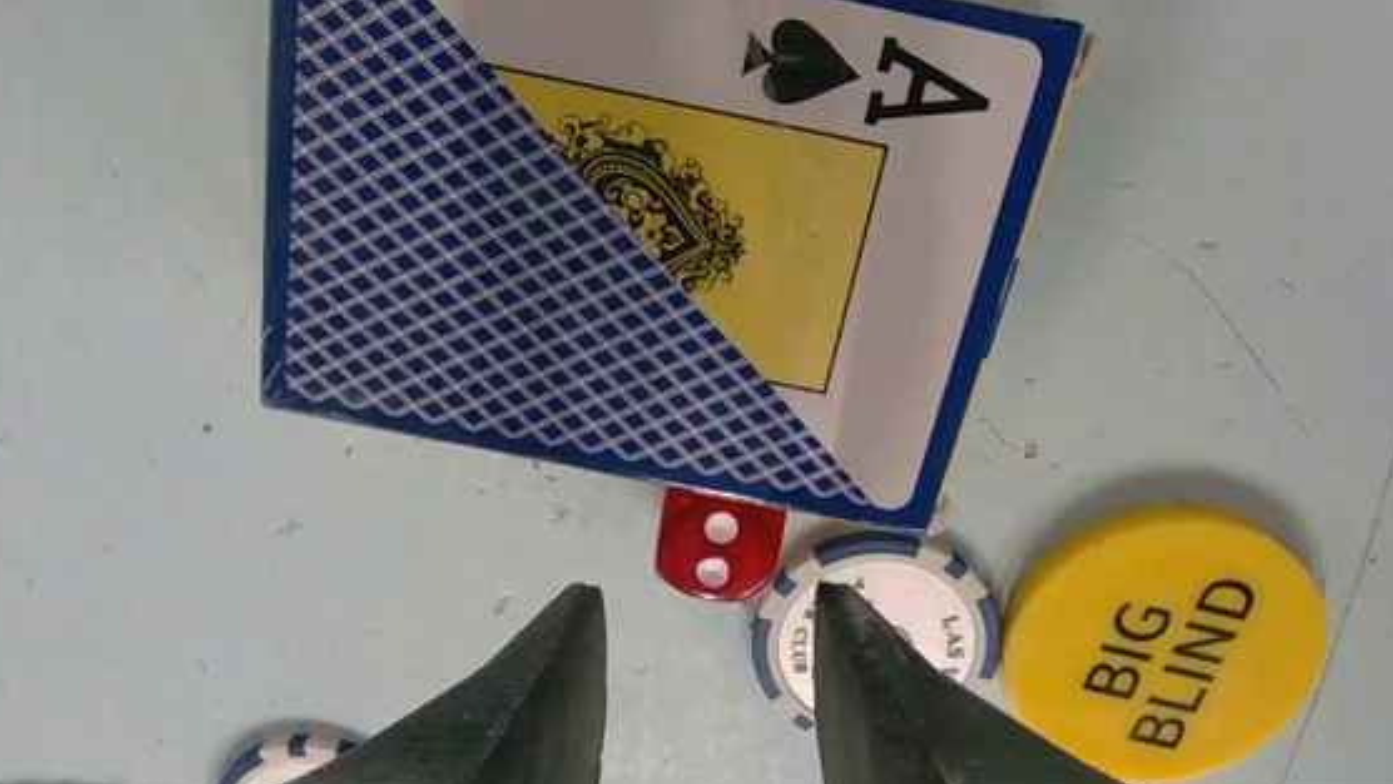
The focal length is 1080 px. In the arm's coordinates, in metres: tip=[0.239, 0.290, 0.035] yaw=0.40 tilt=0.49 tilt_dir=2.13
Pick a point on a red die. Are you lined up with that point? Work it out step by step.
Red die: at (720, 544)
Where the gripper would land: (712, 586)
Offset right in the image ≈ 0.000 m
Offset up in the image ≈ 0.006 m
Image right, in the arm's axes = (cos(yaw), sin(yaw)) = (cos(0.40), sin(0.40)) = (0.921, 0.389)
Image up, in the arm's axes = (-sin(yaw), cos(yaw)) = (-0.389, 0.921)
Move = offset right · image right + offset up · image up = 0.000 · (0.921, 0.389) + 0.006 · (-0.389, 0.921) = (-0.002, 0.006) m
New position = tip + move = (0.239, 0.290) + (-0.002, 0.006) = (0.237, 0.296) m
Length of the move = √((-0.002)² + 0.006²) = 0.006 m
Lined up (within 0.02 m)? 0.006 < 0.02, so yes
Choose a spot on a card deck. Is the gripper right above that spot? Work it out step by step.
Card deck: at (645, 229)
Where the gripper would land: (712, 586)
Offset right in the image ≈ -0.009 m
Offset up in the image ≈ 0.051 m
Image right, in the arm's axes = (cos(yaw), sin(yaw)) = (cos(0.40), sin(0.40)) = (0.921, 0.389)
Image up, in the arm's axes = (-sin(yaw), cos(yaw)) = (-0.389, 0.921)
Move = offset right · image right + offset up · image up = -0.009 · (0.921, 0.389) + 0.051 · (-0.389, 0.921) = (-0.028, 0.043) m
New position = tip + move = (0.239, 0.290) + (-0.028, 0.043) = (0.211, 0.333) m
Length of the move = √((-0.028)² + 0.043²) = 0.051 m
Lined up (within 0.02 m)? 0.051 ≥ 0.02, so no
